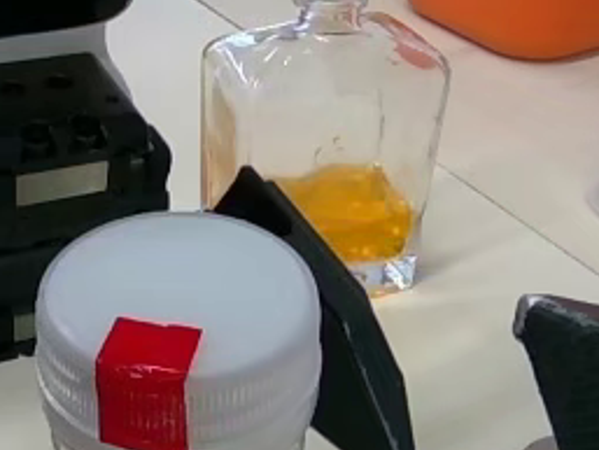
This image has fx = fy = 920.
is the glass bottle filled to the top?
No, most of it is empty.
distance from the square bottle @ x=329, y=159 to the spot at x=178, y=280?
27.6 cm
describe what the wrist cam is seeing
A lidded container with red tape on it sits close to the camera between dark gripper fingers, with a clear glass bottle holding some amber liquid behind it, black equipment on the left and part of an orange object at the top right, all on a light surface.
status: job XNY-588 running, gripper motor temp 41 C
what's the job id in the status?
XNY-588
